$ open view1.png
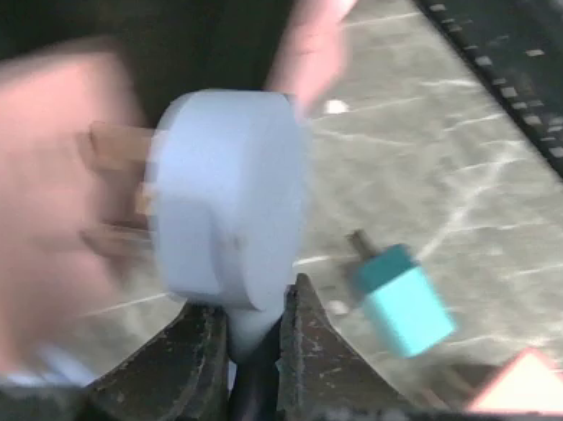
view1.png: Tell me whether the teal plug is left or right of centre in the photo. right
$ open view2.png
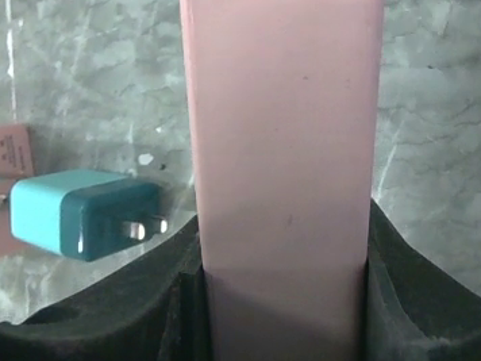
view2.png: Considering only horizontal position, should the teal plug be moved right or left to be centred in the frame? right
